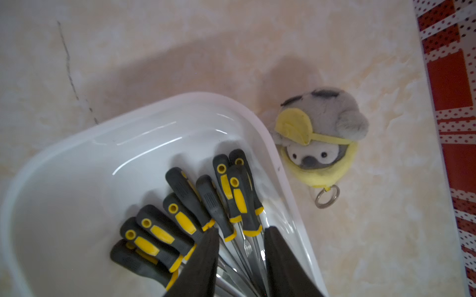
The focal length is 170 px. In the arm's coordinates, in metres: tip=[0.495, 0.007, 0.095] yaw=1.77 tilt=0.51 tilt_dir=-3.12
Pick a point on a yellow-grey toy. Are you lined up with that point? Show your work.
Yellow-grey toy: at (321, 126)
Spot straight below the gripper: (233, 208)
Offset right in the image ≈ 0.063 m
Offset up in the image ≈ 0.067 m
Image right, in the arm's axes = (cos(yaw), sin(yaw)) = (cos(1.77), sin(1.77)) = (-0.198, 0.980)
Image up, in the arm's axes = (-sin(yaw), cos(yaw)) = (-0.980, -0.198)
Move = offset right * image right + offset up * image up = 0.063 * (-0.198, 0.980) + 0.067 * (-0.980, -0.198) = (-0.078, 0.048) m
New position = tip + move = (0.495, 0.007) + (-0.078, 0.048) = (0.417, 0.055) m
Distance to move = sqrt((-0.078)^2 + 0.048^2) = 0.092 m
Lined up (within 0.02 m)? 0.092 >= 0.02, so no
